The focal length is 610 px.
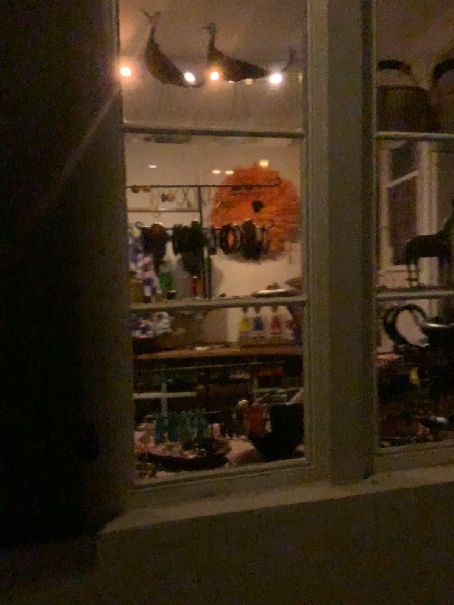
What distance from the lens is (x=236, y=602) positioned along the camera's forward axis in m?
1.63

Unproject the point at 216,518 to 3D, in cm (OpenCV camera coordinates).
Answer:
(-3, 56, 161)

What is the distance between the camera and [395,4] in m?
2.64

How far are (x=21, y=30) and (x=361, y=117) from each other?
3.00ft

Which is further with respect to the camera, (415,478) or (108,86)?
(415,478)

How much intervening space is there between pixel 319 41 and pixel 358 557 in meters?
1.46

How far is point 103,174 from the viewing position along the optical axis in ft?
4.96

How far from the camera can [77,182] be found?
1461mm

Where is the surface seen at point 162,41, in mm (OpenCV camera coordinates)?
(-314, -1281, 2977)

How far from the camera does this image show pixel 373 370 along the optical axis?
1.82 meters

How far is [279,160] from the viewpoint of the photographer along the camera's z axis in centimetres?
466

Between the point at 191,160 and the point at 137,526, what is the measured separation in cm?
348

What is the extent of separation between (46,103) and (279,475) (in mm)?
1148

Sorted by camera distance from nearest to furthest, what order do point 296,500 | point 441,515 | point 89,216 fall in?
point 89,216
point 296,500
point 441,515

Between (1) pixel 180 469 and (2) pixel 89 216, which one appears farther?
(1) pixel 180 469

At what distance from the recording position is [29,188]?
54.8 inches

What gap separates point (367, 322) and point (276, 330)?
2822mm

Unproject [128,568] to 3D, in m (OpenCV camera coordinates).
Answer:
(-0.25, 0.67, 1.55)

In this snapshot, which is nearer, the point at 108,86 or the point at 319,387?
the point at 108,86

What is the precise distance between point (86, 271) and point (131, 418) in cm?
42

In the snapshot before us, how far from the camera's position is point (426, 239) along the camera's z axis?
6.44 feet

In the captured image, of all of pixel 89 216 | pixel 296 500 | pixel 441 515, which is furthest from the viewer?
pixel 441 515

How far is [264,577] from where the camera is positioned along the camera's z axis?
5.40 ft
